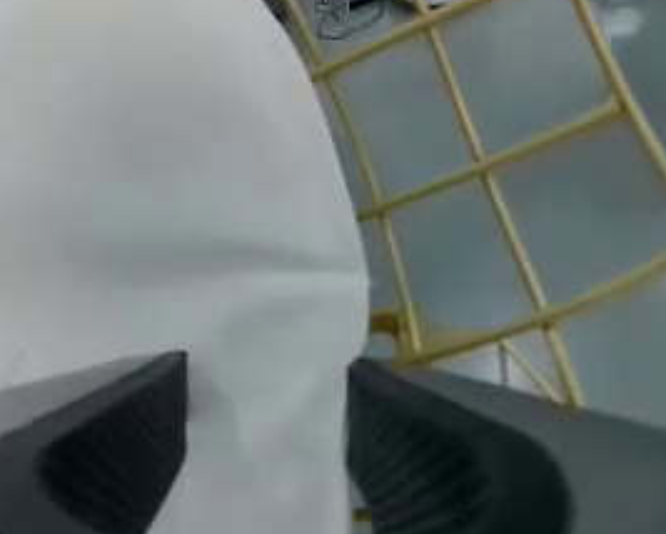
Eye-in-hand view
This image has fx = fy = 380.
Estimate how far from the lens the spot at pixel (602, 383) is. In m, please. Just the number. 0.45
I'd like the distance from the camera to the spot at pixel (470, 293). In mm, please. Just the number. 589
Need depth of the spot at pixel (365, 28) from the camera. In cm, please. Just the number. 109
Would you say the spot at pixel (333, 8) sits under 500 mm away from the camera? nope
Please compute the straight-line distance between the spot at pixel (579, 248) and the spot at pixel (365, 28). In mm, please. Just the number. 971
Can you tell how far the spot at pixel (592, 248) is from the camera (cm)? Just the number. 52
